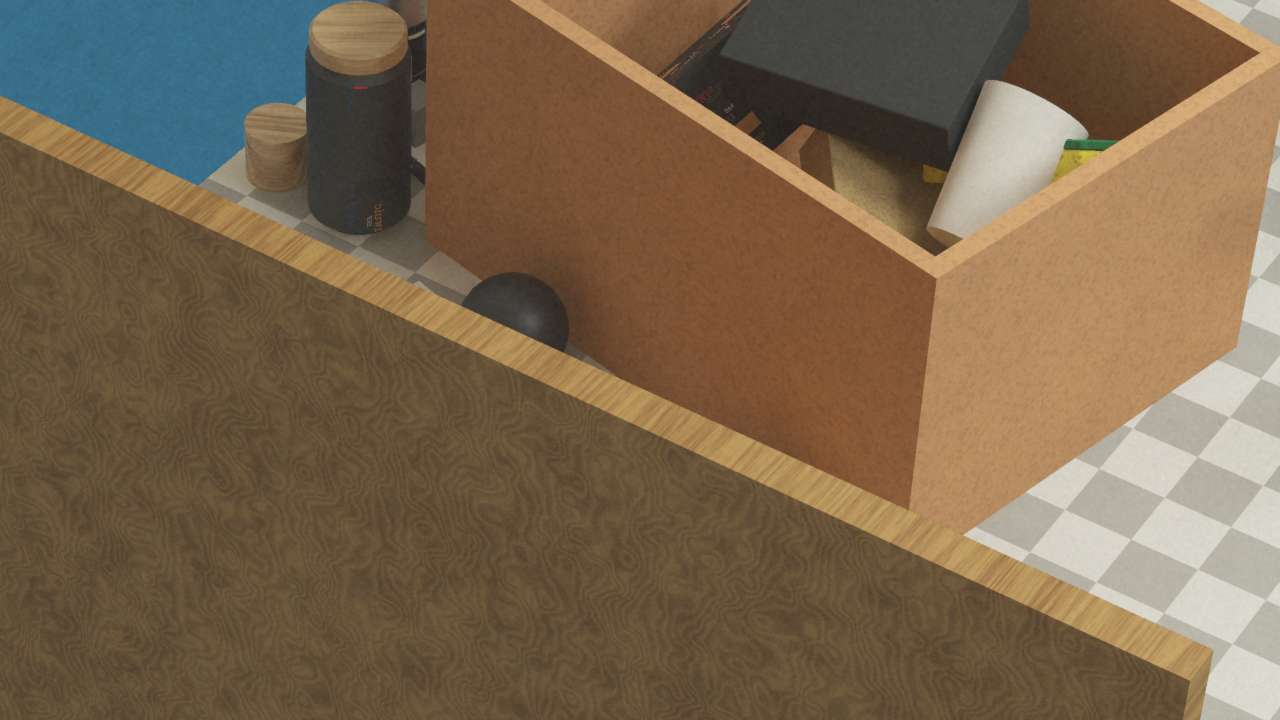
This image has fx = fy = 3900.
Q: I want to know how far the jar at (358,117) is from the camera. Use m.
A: 2.34
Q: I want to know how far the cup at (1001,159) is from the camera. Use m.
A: 2.22
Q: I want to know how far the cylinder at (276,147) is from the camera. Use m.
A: 2.41
